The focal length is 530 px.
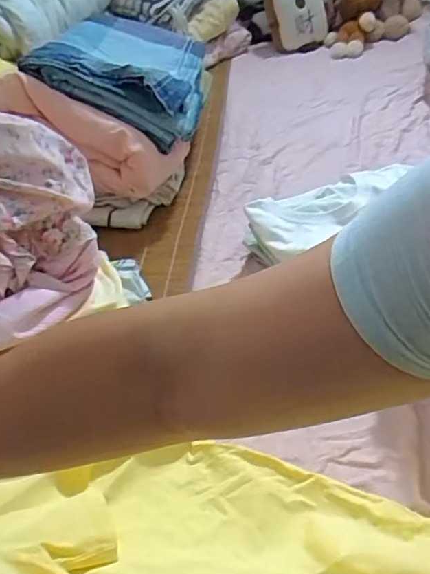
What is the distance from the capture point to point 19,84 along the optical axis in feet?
2.70

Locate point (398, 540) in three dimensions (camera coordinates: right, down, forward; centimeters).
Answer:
(16.8, 23.1, 47.8)

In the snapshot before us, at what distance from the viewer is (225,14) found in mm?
1611

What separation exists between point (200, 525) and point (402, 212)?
0.40 m

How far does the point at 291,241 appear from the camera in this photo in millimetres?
756

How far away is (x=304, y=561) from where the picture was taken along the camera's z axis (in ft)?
1.55

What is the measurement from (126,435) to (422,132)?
3.438 ft

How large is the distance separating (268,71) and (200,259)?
86.4 cm

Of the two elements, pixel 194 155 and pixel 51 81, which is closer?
pixel 51 81

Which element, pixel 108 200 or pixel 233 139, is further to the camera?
pixel 233 139

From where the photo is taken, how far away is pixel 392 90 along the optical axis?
1.32m

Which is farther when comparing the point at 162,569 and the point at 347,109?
the point at 347,109

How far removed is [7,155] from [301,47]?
130.7 centimetres

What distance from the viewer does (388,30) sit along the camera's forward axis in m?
1.60

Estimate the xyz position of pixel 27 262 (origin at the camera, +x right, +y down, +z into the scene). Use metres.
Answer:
(-0.195, -0.026, 0.556)

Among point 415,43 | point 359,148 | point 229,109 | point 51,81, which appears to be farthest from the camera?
point 415,43

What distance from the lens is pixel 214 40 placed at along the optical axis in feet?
5.15

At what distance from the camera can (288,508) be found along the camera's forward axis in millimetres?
532

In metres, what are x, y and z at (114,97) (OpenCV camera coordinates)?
(-0.163, -0.310, 0.866)

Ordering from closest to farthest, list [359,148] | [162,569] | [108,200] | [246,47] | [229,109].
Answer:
[162,569] < [108,200] < [359,148] < [229,109] < [246,47]

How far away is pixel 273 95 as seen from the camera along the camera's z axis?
134.7cm

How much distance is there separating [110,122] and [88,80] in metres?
0.07

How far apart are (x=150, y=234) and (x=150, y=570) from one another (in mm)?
587
